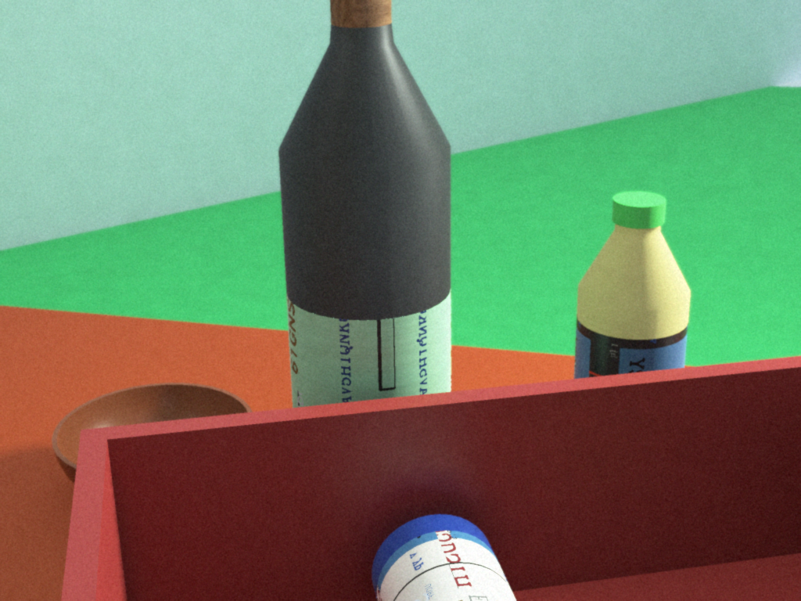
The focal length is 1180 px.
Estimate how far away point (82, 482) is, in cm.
52.0
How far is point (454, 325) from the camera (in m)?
2.590
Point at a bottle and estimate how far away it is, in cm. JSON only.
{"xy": [366, 223], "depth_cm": 57.4}
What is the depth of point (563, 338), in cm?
251.5
